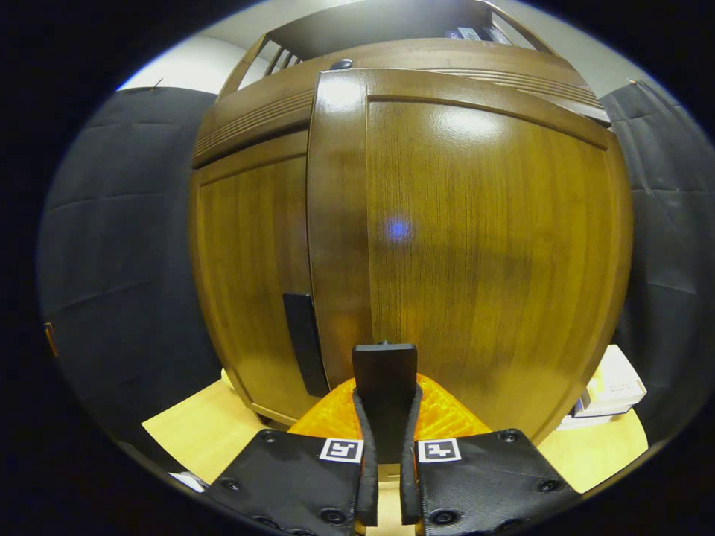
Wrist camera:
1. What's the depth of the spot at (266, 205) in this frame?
0.228 m from the camera.
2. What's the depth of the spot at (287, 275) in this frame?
0.235 m from the camera.
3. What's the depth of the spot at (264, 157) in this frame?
0.219 m from the camera.
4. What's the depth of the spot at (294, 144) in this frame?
0.204 m from the camera.
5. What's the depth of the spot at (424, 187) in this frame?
0.137 m from the camera.
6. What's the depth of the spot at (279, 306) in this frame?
0.248 m from the camera.
